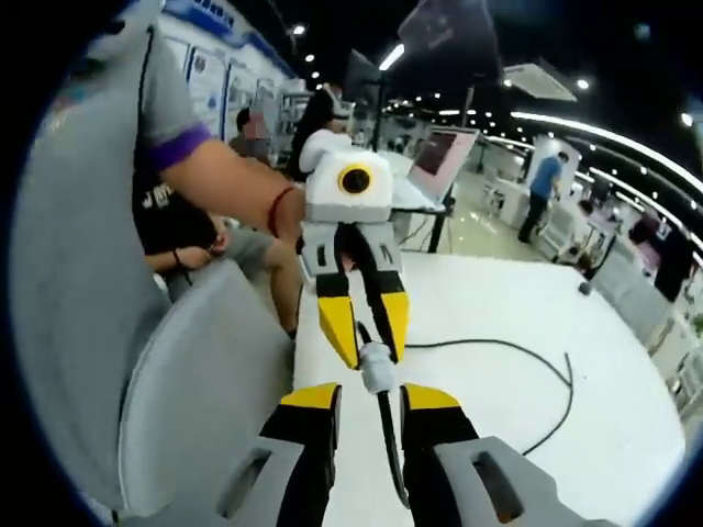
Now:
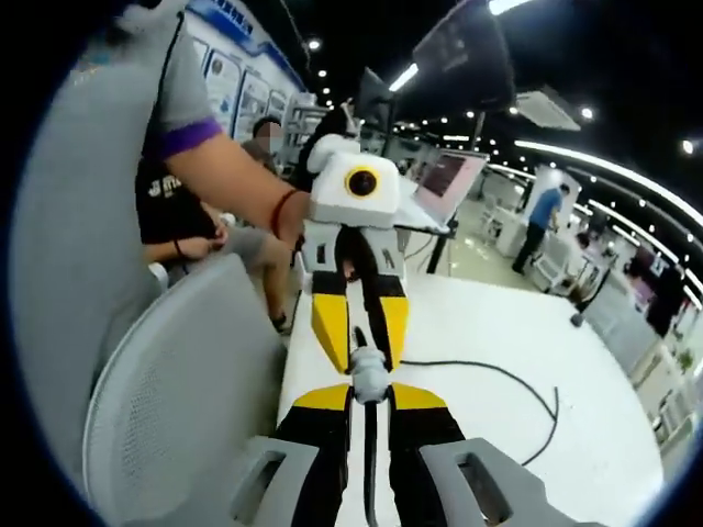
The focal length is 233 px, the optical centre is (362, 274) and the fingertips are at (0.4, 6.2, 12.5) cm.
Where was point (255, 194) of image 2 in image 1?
[249, 199]
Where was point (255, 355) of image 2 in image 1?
[265, 356]
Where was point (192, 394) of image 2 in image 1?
[208, 400]
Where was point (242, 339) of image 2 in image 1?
[249, 344]
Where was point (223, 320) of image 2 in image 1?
[229, 328]
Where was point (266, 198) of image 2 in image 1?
[260, 201]
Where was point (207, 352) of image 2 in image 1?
[217, 361]
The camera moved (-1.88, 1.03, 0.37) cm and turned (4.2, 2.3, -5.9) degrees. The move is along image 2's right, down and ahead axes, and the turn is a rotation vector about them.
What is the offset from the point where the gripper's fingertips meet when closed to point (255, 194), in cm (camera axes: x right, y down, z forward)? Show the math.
Same point in image 1: (249, 199)
Lens distortion: too large to triangulate
Depth by eye ≈ 27.0 cm
Right of the camera ≈ -14.1 cm
Down from the camera ≈ -10.4 cm
From the fingertips = (right, down, depth) − fingertips = (-14.1, -10.4, 27.0) − (0.4, 6.2, 12.5) = (-14.5, -16.6, 14.5) cm
Between the fingers? no
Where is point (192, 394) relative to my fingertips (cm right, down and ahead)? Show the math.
Same point in image 1: (208, 400)
Lens distortion: too large to triangulate
Depth by eye ≈ 16.2 cm
Right of the camera ≈ -16.9 cm
Down from the camera ≈ 12.0 cm
From the fingertips = (right, down, depth) − fingertips = (-16.9, 12.0, 16.2) − (0.4, 6.2, 12.5) = (-17.3, 5.8, 3.7) cm
Between the fingers? no
